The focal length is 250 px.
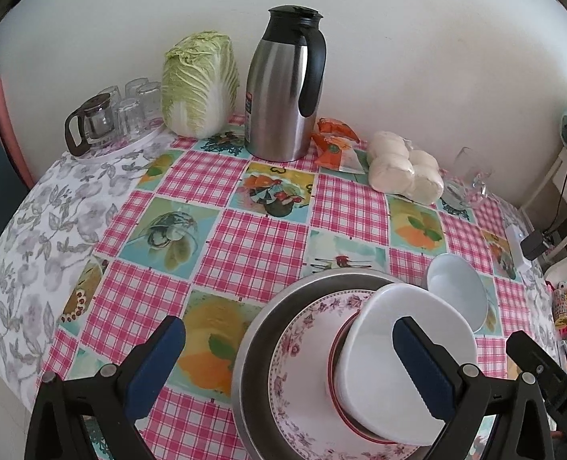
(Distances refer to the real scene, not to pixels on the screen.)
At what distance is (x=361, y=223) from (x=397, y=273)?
3.70 inches

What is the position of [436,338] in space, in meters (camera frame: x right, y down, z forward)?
(0.119, 0.082, 0.149)

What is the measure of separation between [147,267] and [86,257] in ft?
0.370

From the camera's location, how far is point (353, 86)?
18.19 inches

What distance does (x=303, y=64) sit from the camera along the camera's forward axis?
0.301 m

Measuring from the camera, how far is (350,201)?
15.02 inches

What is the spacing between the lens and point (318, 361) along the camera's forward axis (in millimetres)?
205

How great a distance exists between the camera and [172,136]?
1.494 ft

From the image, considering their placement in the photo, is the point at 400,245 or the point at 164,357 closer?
the point at 164,357

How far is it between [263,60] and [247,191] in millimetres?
211

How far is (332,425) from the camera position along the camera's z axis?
16.1cm

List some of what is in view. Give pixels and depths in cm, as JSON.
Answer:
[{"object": "cabbage", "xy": [199, 84], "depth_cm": 33.6}, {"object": "steel thermos", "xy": [285, 90], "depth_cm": 33.2}, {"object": "floral plate", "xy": [309, 357], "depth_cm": 20.4}, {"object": "steel plate", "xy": [255, 333], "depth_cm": 18.8}, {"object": "teapot", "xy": [109, 120], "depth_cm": 39.9}, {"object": "separate white bowl", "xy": [458, 289], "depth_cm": 27.1}]

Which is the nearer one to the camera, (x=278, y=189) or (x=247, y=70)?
(x=278, y=189)

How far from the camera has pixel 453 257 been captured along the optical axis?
275mm

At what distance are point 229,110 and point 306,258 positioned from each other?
31.8cm

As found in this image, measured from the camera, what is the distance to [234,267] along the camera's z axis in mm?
291

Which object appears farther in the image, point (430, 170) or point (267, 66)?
point (430, 170)

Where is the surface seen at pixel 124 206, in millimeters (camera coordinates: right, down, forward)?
(-251, -42, 329)
